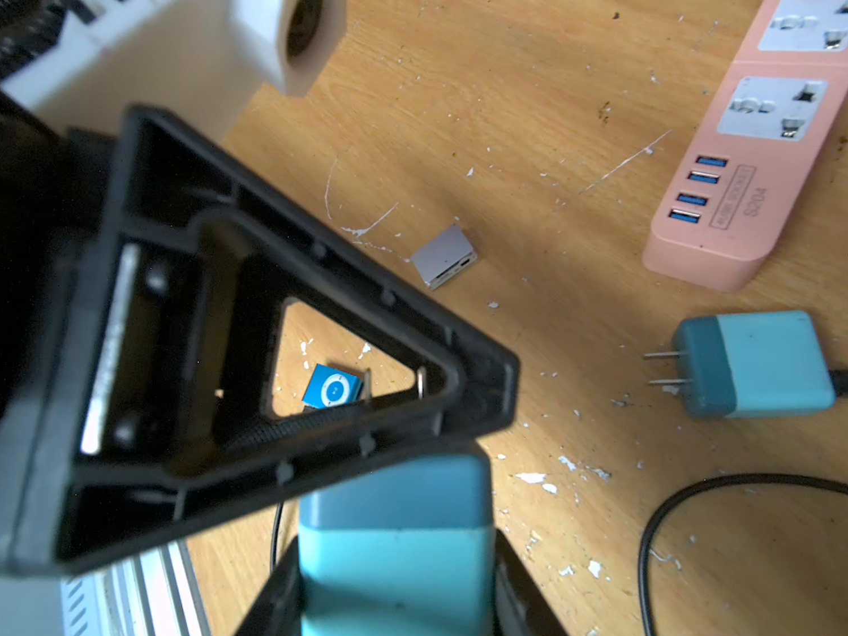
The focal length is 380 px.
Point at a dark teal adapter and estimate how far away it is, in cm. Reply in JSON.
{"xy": [749, 359], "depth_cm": 16.3}
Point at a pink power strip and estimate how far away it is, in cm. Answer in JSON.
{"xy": [735, 187], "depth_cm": 18.3}
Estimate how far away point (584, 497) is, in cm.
19.4
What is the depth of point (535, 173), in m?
0.268
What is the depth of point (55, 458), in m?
0.054
